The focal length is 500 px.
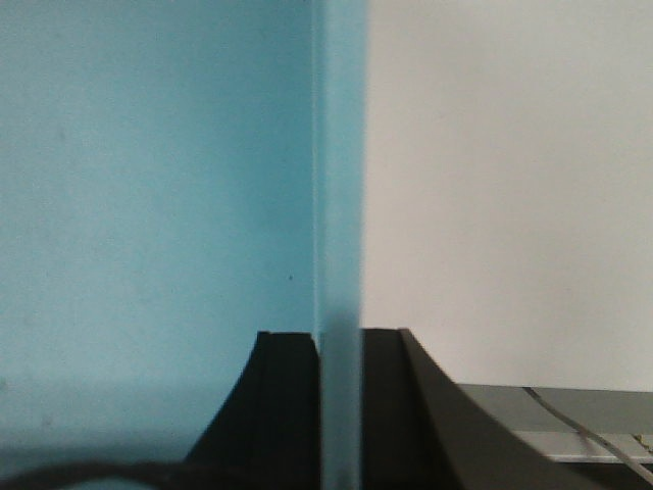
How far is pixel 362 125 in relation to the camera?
10.74 inches

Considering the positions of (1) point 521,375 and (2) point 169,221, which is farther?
(1) point 521,375

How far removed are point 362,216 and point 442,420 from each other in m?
0.21

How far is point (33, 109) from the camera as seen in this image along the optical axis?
0.639 feet

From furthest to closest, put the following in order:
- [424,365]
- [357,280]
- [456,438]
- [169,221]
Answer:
[357,280] → [169,221] → [424,365] → [456,438]

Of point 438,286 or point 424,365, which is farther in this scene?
point 438,286

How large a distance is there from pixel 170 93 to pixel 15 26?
0.216ft

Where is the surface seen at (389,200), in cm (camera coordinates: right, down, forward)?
(3.6, -1.5, 28.7)

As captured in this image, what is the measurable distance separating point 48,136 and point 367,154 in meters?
0.15

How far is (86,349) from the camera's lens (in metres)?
0.20

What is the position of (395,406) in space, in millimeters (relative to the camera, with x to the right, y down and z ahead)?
(11, 29, 83)

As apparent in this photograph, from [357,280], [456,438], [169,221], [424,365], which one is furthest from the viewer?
[357,280]

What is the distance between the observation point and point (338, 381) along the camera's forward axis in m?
0.08

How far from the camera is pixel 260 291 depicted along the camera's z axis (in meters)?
0.21

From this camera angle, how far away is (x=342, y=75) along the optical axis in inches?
8.82

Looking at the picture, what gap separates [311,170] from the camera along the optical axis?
21.7 centimetres

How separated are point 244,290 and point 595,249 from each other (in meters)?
0.23

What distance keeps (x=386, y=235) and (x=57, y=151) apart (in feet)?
0.57

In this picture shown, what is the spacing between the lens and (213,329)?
0.21m

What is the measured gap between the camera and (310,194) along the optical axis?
0.22 m

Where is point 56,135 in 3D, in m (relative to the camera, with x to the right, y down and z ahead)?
(-0.102, -0.035, 0.192)

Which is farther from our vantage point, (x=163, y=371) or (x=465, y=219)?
(x=465, y=219)
